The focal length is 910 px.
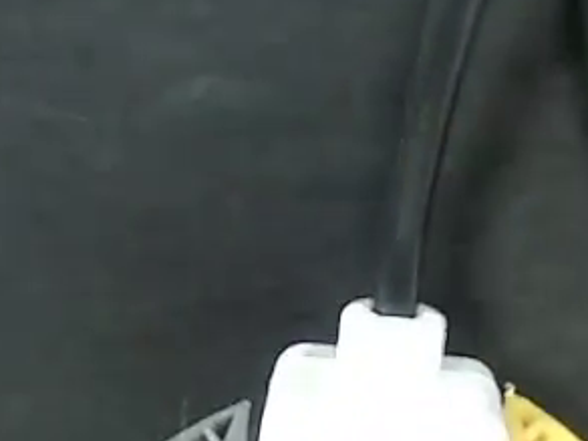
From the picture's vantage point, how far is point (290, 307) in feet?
0.436

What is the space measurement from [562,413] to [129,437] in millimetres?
69

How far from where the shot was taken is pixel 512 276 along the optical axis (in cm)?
12.4

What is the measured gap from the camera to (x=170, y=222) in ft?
0.433

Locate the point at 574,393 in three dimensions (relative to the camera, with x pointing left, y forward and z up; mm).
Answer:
(-40, 128, -25)

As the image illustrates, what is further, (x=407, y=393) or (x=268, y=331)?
(x=268, y=331)

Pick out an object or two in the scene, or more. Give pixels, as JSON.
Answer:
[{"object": "black cable", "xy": [444, 81]}]

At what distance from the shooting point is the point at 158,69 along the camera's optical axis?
4.89 inches

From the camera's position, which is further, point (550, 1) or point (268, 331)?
point (268, 331)

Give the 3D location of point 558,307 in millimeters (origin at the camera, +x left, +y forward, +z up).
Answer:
(-36, 124, -12)

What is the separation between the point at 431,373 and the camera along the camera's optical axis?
112 mm

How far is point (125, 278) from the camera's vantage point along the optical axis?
0.449ft

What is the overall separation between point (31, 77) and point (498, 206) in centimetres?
6.6

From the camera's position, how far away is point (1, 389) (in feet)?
0.491

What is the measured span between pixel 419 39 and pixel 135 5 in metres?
0.037

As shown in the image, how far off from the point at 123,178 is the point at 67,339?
0.030 metres

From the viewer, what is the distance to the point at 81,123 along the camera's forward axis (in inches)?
5.10
